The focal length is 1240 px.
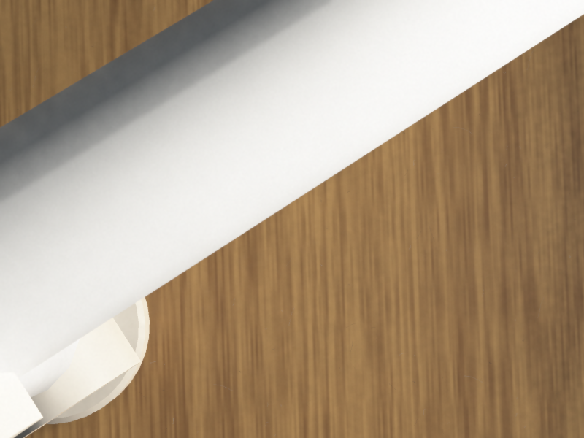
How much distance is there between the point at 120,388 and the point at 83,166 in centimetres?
47.5

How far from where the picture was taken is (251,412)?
0.889 metres

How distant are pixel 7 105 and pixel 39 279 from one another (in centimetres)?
52.2

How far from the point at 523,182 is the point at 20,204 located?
559 mm

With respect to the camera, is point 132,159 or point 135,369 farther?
point 135,369

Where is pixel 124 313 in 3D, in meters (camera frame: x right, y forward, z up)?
(-0.116, 0.857, -0.066)

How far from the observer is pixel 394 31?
0.428 meters

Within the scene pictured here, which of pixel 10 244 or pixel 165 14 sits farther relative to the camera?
pixel 165 14

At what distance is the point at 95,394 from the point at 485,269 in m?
0.290

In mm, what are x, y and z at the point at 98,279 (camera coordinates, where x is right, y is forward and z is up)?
(-65, 412, -20)

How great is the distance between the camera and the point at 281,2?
0.428m

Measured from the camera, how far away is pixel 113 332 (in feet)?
2.541

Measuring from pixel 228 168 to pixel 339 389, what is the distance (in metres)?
0.496

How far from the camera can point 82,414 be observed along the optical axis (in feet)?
2.808

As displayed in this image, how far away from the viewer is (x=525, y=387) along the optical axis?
890 mm

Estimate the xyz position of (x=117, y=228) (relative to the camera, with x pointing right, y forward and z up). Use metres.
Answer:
(-0.057, 0.408, -0.003)

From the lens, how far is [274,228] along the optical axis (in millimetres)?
895

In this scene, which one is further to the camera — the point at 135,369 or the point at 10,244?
the point at 135,369

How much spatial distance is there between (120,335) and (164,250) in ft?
1.223

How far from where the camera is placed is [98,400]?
855 mm

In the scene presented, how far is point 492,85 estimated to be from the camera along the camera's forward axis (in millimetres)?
900
